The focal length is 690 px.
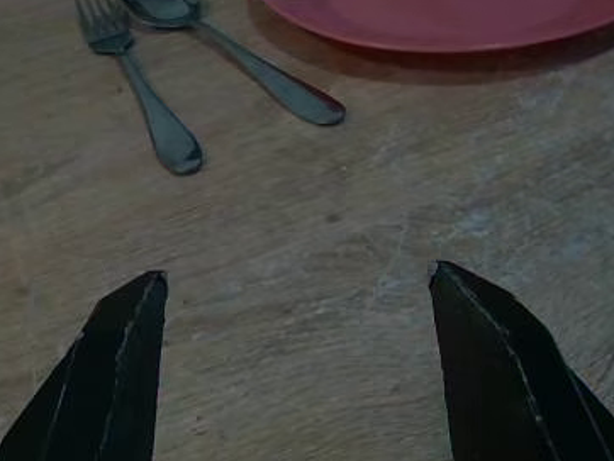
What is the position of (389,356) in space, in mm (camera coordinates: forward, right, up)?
(201, 23, -35)

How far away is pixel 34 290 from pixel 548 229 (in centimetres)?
17.1

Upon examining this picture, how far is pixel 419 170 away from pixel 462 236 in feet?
0.12

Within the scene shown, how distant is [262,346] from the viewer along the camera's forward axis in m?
0.21

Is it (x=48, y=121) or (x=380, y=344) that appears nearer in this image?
(x=380, y=344)

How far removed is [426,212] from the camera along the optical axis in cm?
24.4

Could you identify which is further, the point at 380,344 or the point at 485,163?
the point at 485,163

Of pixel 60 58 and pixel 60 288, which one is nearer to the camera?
pixel 60 288

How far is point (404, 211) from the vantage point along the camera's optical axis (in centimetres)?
24.6

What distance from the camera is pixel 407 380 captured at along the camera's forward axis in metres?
0.20

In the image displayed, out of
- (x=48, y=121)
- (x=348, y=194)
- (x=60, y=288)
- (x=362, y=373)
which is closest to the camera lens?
(x=362, y=373)

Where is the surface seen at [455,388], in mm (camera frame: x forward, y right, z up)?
(101, 21, -22)

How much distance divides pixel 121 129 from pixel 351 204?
0.368 ft

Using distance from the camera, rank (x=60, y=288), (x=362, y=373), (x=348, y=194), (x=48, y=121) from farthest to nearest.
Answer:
(x=48, y=121), (x=348, y=194), (x=60, y=288), (x=362, y=373)

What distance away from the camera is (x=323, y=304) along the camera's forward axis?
0.22 m

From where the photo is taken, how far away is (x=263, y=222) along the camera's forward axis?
0.808ft

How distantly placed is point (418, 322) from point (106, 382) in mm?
142

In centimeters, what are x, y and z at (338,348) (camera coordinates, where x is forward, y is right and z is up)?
(20.4, 0.9, -3.4)

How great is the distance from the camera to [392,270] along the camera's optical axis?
226 mm

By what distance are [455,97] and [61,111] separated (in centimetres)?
17.5

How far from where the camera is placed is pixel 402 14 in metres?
0.34

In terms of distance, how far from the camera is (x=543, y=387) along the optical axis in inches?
3.11

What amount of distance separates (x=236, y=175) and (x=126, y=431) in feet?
0.63
